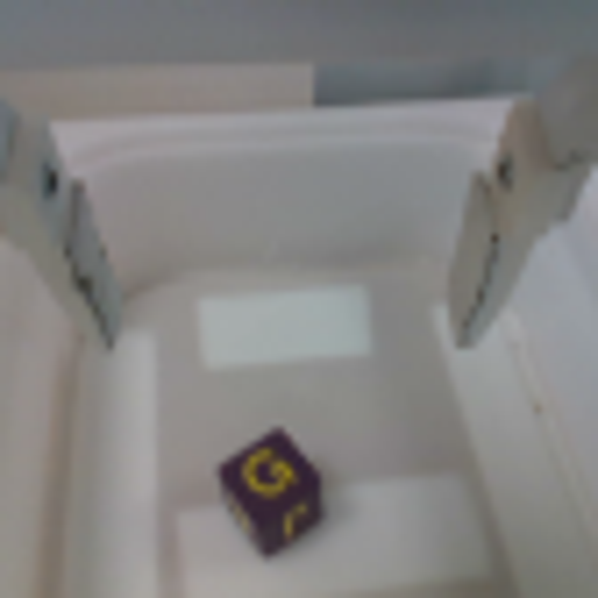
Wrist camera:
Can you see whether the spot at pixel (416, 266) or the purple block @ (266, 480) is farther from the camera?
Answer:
The spot at pixel (416, 266)
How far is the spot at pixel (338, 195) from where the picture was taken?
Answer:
417 millimetres
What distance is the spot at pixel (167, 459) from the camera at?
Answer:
370 millimetres
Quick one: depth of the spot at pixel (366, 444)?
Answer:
378 millimetres
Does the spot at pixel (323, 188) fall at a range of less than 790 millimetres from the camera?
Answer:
Yes
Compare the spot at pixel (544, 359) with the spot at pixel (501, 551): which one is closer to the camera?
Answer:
The spot at pixel (501, 551)
